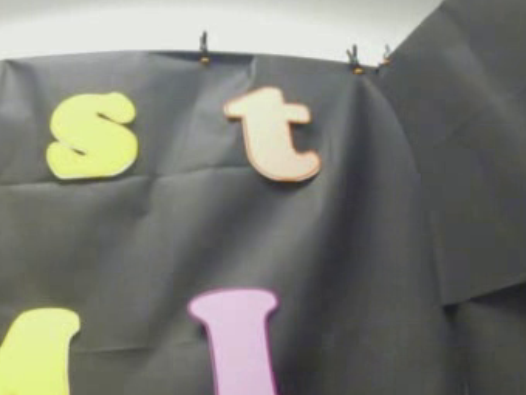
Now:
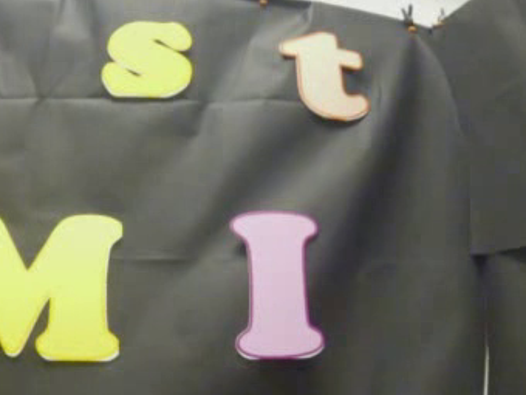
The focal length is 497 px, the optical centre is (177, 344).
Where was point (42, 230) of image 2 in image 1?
out of view
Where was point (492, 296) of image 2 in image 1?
[466, 347]
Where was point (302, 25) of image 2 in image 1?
[246, 81]
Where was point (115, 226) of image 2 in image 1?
[71, 318]
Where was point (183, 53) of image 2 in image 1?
[127, 126]
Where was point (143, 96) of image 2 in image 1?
[89, 177]
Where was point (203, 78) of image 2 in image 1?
[149, 150]
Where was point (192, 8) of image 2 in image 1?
[133, 74]
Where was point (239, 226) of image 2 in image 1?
[196, 308]
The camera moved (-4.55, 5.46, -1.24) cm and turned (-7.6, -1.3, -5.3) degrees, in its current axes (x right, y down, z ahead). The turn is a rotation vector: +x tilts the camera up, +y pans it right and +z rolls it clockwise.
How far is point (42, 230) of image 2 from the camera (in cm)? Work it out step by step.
Match in image 1: out of view, so can't triangulate
Estimated depth: about 86.3 cm
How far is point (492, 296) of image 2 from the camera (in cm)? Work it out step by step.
Match in image 1: (466, 347)
Lens distortion: too large to triangulate
Estimated depth: about 83.0 cm
